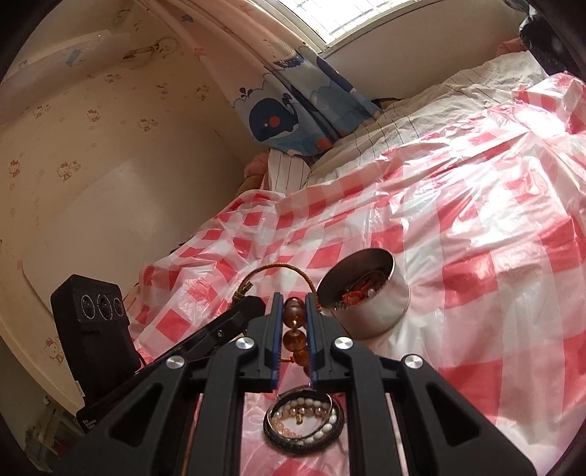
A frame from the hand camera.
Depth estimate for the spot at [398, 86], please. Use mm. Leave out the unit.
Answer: 729
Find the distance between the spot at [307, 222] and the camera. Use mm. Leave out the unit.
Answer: 562
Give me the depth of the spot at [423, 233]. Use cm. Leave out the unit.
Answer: 25.8
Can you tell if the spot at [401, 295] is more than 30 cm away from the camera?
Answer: No
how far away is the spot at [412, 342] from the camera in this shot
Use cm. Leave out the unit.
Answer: 16.6
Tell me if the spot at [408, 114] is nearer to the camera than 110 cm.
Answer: Yes
